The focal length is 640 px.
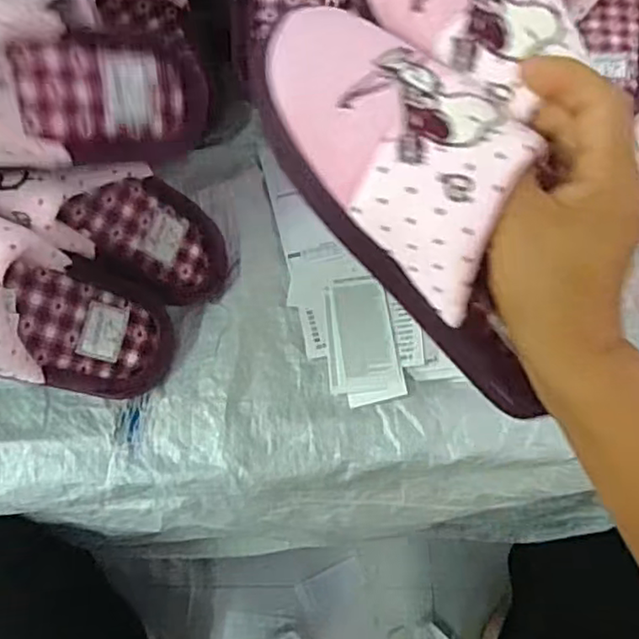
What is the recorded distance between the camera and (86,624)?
532mm

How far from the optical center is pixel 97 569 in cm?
55.3

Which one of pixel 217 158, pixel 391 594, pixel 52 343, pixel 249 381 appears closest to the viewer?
pixel 52 343

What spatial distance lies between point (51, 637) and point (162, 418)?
247 mm

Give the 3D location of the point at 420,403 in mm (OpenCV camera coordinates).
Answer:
(69, 58, 443)

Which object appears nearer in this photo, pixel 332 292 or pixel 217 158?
pixel 332 292

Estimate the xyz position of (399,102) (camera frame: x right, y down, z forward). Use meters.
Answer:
(0.037, -0.101, 0.304)

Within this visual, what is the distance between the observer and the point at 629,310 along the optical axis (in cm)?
48.8

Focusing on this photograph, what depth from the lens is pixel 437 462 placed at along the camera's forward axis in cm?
43.3

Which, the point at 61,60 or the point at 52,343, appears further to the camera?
the point at 52,343

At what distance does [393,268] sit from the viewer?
1.053 ft

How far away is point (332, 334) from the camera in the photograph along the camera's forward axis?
0.455m

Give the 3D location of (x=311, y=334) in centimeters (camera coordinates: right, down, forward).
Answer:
(-0.6, 1.1, 45.9)

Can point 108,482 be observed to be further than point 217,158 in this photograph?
No

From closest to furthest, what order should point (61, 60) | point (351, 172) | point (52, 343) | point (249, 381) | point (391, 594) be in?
point (351, 172)
point (61, 60)
point (52, 343)
point (249, 381)
point (391, 594)

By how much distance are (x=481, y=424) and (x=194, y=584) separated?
0.588 m

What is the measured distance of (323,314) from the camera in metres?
0.463

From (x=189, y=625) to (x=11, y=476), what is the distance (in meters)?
0.528

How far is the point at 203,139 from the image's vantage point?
523mm

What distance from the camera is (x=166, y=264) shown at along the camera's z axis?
1.462ft

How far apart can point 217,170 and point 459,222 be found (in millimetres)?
277

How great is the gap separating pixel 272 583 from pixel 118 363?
57.4 centimetres

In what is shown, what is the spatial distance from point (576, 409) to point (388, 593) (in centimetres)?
67.1
